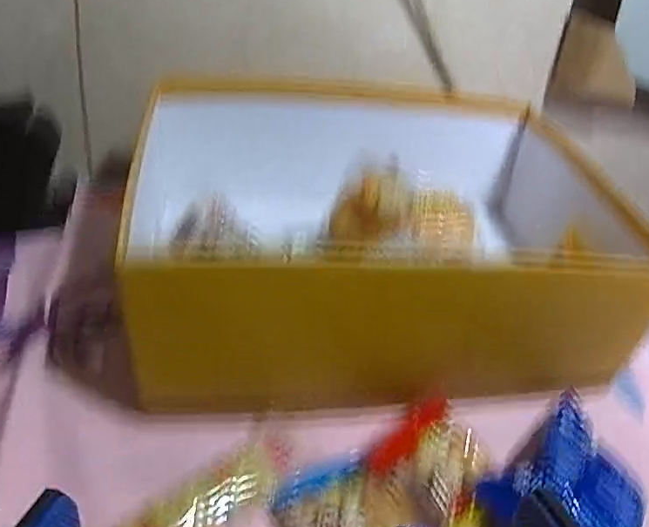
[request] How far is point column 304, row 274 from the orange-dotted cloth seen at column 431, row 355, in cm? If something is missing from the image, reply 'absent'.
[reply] absent
[request] Give the pixel coordinates of the yellow box. If something is missing from the image, reply 'absent'.
[reply] column 382, row 335
